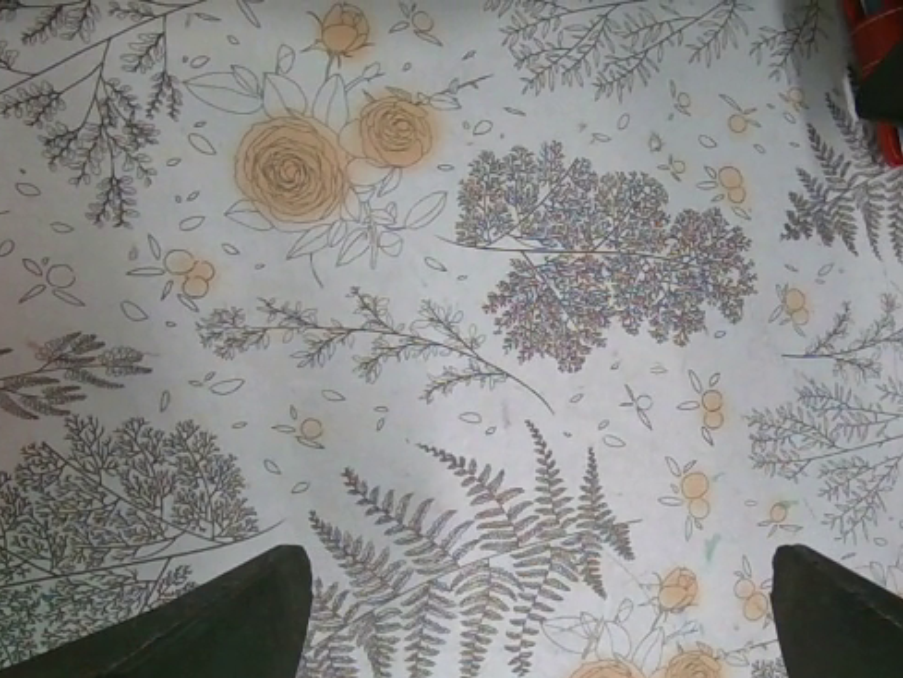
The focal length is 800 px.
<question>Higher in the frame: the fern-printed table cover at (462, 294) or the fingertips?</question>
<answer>In the frame, the fern-printed table cover at (462, 294) appears higher than the fingertips.</answer>
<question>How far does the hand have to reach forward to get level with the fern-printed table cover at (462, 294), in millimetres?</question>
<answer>Estimated 159 millimetres.</answer>
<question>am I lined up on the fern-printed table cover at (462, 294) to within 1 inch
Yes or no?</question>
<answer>no</answer>
